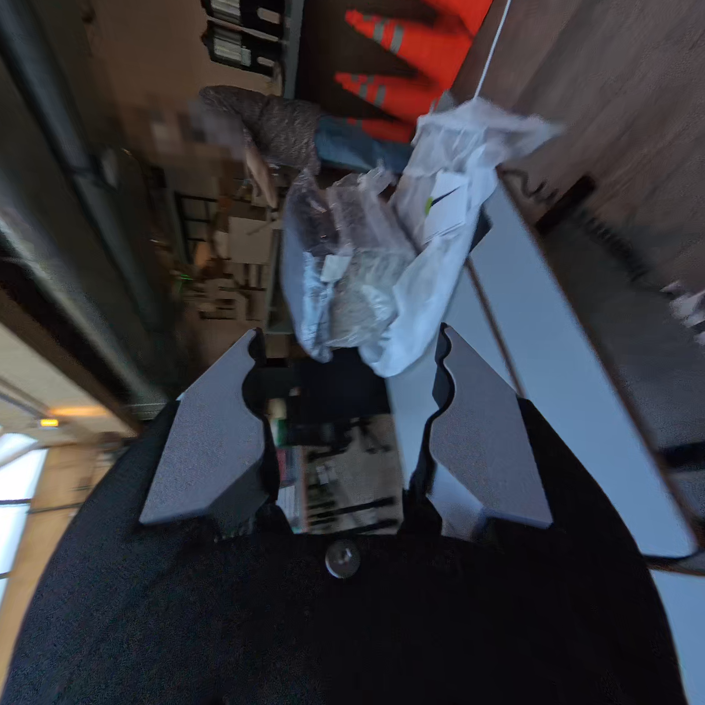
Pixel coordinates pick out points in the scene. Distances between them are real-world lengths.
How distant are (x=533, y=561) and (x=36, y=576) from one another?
20.087 ft

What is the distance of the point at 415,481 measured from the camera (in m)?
1.014

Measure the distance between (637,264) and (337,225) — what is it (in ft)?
3.526

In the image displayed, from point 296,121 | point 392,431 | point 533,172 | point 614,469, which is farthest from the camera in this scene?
point 392,431

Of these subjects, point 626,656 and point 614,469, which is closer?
point 626,656

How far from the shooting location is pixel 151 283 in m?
3.980

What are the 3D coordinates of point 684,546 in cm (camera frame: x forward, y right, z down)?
(41.0, 46.0, 26.8)

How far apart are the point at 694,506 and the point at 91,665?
1486mm

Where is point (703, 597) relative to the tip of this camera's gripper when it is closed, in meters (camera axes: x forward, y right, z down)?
(0.257, 0.487, 0.353)

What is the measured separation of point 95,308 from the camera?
264.3cm

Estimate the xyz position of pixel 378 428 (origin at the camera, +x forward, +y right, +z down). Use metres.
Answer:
(3.031, 0.269, 0.781)

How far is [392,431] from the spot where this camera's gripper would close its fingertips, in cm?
277.6

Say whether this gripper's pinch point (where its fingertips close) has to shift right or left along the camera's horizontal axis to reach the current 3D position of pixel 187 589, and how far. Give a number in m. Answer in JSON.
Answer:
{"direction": "left", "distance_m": 0.025}

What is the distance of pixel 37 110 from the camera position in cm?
207.0

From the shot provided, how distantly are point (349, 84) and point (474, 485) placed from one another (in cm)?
270.5

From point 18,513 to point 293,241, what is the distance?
5744mm

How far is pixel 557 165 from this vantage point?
4.388 ft

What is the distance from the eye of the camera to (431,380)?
0.954m

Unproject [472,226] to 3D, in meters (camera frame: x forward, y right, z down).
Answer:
(0.782, 0.318, -0.334)

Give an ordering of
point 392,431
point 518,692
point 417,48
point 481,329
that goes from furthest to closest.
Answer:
point 392,431
point 417,48
point 481,329
point 518,692

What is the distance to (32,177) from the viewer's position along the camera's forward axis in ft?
5.978

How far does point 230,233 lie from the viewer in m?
3.059

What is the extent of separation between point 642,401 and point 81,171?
154.86 inches

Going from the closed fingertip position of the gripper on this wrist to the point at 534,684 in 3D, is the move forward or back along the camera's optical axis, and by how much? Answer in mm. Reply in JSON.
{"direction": "back", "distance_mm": 115}

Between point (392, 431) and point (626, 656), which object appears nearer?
point (626, 656)

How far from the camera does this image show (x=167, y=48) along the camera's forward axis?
354.4 centimetres

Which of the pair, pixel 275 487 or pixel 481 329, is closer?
pixel 275 487
